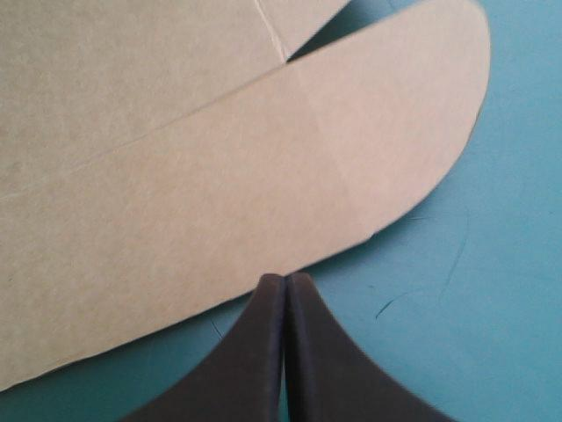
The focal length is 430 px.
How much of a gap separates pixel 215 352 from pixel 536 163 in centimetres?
17.8

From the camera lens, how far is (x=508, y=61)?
21.6cm

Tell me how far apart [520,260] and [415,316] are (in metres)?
0.050

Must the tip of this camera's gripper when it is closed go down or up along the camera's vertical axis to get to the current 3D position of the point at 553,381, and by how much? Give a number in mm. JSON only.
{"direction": "down", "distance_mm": 40}

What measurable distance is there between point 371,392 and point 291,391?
3.5 cm

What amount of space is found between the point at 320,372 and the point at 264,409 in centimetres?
1.5

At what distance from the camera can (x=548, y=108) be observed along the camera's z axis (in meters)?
0.205

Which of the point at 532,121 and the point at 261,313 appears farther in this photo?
the point at 532,121

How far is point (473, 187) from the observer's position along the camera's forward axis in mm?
195

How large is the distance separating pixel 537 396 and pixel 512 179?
0.289 feet

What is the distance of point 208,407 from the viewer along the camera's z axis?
0.202 feet

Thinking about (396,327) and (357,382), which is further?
(396,327)

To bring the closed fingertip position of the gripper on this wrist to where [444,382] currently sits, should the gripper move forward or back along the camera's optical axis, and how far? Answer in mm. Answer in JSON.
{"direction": "forward", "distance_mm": 45}

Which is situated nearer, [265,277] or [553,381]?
[265,277]

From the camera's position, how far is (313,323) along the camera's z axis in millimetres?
90

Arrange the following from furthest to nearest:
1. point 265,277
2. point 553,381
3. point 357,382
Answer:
point 553,381 > point 265,277 > point 357,382

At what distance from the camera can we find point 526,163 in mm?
197

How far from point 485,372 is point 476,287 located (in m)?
0.032

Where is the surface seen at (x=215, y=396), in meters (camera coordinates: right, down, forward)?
(-0.010, 0.031, 0.065)

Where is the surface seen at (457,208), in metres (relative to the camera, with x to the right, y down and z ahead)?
(0.078, 0.008, 0.193)

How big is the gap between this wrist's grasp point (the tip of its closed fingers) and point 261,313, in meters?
0.029

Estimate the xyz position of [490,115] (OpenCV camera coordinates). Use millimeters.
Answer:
(100, -36, 208)

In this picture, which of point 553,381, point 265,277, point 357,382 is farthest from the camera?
point 553,381

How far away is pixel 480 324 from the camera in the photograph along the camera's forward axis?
17.5cm

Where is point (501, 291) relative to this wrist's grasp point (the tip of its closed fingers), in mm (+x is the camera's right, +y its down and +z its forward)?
(89, 9, 56)

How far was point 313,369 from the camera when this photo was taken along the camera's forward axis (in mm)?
74

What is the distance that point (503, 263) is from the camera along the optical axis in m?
0.182
